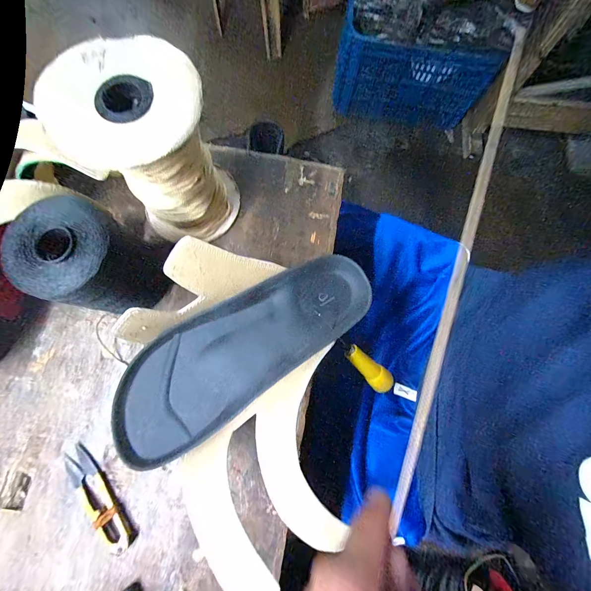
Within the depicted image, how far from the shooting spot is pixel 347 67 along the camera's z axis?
98.0 centimetres

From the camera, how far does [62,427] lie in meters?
0.276

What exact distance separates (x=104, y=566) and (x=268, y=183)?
40.8 cm

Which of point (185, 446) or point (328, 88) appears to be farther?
point (328, 88)

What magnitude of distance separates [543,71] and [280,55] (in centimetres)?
109.6

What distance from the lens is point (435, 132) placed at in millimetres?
1091

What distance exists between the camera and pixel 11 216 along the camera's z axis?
0.750 feet

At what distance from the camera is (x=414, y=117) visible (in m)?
1.069

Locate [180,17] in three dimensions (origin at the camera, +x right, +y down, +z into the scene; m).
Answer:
(-0.524, -1.268, 1.287)

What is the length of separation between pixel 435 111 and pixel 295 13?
0.605m

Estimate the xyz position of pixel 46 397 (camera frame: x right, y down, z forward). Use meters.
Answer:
(-0.247, 0.101, 0.280)

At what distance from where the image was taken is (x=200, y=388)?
0.908 feet

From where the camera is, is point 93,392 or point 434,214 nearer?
point 93,392

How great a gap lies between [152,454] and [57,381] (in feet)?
0.425

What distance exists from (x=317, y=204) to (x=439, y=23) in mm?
928

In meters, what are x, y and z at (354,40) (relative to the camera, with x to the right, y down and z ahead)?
(0.190, -0.815, 0.903)

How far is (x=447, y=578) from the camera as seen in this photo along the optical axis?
603mm

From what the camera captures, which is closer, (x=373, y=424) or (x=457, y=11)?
(x=373, y=424)

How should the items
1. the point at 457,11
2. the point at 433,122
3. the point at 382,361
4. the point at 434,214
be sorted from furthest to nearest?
the point at 434,214 > the point at 433,122 > the point at 457,11 > the point at 382,361

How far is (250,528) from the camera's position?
0.261m

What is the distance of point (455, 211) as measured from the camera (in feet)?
3.956

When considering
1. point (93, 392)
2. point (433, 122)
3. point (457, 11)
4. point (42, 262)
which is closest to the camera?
point (42, 262)

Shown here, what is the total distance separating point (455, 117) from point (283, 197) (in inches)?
41.97
